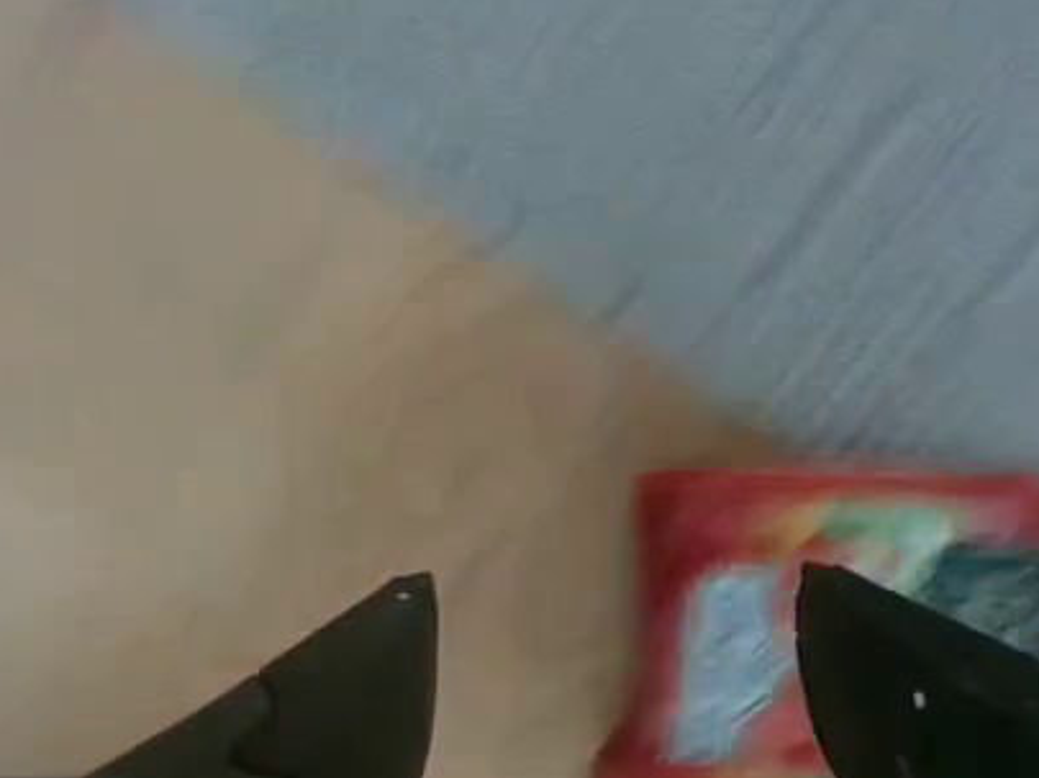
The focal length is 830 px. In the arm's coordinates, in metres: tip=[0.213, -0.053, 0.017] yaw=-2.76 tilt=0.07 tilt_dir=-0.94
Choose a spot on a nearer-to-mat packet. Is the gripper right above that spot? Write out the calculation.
Nearer-to-mat packet: at (727, 653)
Where the gripper would land: (599, 523)
Gap right in the picture ≈ 0.020 m
Gap up in the picture ≈ -0.020 m
Picture right, in the arm's axes = (cos(yaw), sin(yaw)) = (cos(-2.76), sin(-2.76)) = (-0.928, -0.372)
Picture up, in the arm's axes = (-sin(yaw), cos(yaw)) = (0.372, -0.928)
Move = gap right × picture right + gap up × picture up = 0.020 × (-0.928, -0.372) + (-0.020) × (0.372, -0.928) = (-0.026, 0.011) m
Target = tip + move = (0.213, -0.053) + (-0.026, 0.011) = (0.187, -0.042) m
Length of the move = √((-0.026)² + 0.011²) = 0.028 m
Lined up (within 0.02 m)? 0.028 ≥ 0.02, so no
